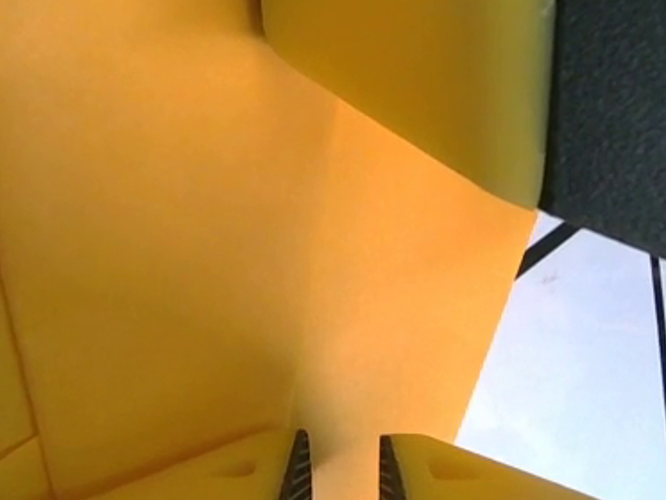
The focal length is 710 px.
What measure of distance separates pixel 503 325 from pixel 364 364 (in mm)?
34

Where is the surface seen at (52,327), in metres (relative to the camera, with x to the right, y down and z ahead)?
(-0.029, 0.008, 0.075)

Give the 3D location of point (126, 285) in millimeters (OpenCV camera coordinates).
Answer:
(-23, 4, 80)

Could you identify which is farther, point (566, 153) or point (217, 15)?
point (217, 15)

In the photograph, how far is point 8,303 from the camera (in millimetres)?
72

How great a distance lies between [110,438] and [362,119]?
0.169 feet

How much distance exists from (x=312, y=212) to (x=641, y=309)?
0.101 m

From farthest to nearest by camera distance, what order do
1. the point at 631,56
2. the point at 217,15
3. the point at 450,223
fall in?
the point at 450,223
the point at 217,15
the point at 631,56

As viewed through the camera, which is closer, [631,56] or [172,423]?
[631,56]

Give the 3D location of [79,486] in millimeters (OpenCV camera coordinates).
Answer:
(-28, 26, 80)

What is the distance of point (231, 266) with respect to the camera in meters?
0.088

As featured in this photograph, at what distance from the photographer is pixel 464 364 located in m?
0.122

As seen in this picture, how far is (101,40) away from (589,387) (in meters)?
0.122

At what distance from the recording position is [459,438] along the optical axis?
124 mm

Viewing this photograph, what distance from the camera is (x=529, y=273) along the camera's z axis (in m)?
0.130

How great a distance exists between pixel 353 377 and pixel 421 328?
0.015 m

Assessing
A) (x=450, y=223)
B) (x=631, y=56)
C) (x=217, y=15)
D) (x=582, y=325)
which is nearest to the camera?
(x=631, y=56)

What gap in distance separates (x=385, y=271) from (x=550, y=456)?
6.5cm

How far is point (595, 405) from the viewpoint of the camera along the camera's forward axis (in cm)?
15.3

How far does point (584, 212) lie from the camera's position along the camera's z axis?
0.059 meters

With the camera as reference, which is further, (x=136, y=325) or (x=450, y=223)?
(x=450, y=223)

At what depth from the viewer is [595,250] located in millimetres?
144

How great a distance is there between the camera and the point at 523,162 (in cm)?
5.8
